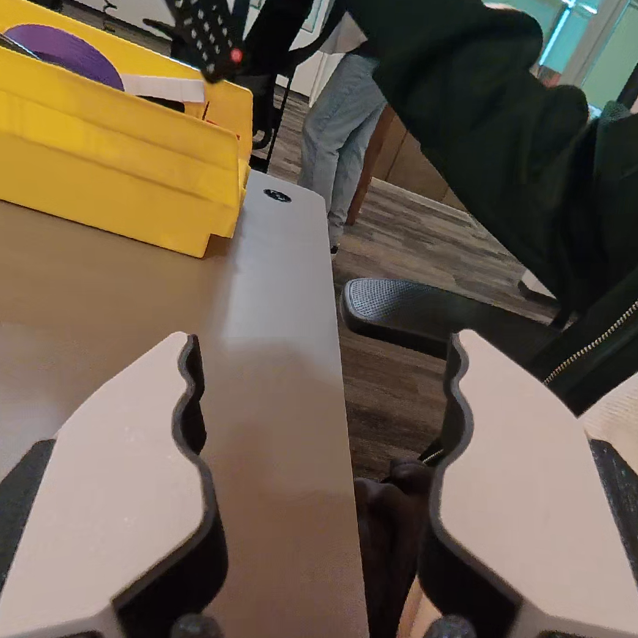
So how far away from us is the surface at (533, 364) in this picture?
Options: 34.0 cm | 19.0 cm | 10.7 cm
34.0 cm
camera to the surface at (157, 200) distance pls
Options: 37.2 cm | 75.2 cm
37.2 cm
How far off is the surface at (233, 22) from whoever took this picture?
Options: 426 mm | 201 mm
426 mm
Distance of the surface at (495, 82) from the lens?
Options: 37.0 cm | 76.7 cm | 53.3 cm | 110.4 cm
37.0 cm
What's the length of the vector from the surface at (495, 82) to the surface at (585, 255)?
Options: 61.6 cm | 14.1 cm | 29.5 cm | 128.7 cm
14.1 cm
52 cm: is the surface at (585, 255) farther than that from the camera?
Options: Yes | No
No
